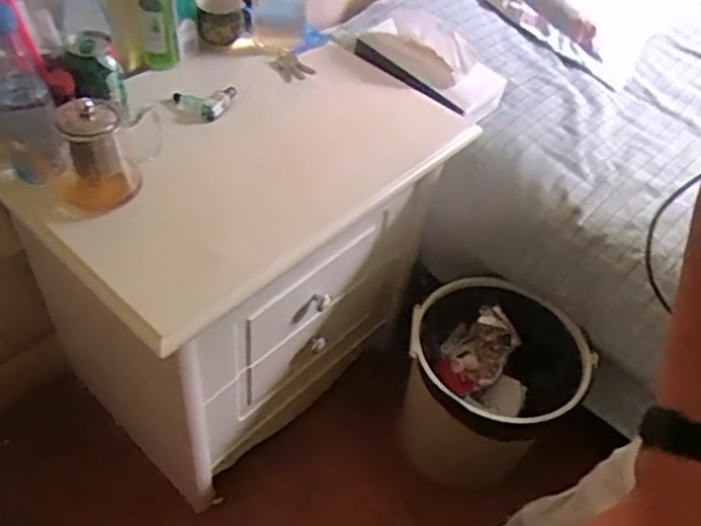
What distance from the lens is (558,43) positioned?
1115mm

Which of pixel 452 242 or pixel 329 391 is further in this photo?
pixel 329 391

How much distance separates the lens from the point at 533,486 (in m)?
1.051

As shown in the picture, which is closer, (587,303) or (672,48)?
(587,303)

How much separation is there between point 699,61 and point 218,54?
0.809 m

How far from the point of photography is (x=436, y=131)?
93.5cm

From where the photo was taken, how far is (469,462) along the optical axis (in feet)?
3.589

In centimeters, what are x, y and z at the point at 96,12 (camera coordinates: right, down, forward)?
(-33.2, -32.7, 86.9)

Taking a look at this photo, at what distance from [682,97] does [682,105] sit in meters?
0.019

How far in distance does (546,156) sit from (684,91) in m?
0.353

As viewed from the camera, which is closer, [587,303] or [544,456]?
[587,303]

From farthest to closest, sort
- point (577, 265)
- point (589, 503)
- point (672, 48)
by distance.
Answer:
point (672, 48), point (577, 265), point (589, 503)

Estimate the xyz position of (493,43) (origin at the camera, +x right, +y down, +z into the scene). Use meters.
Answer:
(0.226, -0.345, 1.076)

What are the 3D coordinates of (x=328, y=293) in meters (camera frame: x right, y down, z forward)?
(-0.031, 0.042, 0.933)

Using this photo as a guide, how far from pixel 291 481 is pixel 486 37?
782mm

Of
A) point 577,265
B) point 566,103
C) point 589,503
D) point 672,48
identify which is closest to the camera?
point 589,503

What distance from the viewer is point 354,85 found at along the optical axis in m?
0.941

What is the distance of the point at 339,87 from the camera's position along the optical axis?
0.935 meters

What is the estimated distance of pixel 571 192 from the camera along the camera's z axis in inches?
36.06

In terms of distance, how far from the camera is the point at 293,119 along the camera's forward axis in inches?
35.83

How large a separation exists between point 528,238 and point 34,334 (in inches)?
34.06

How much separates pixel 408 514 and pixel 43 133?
768 millimetres

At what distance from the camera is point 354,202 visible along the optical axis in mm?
944
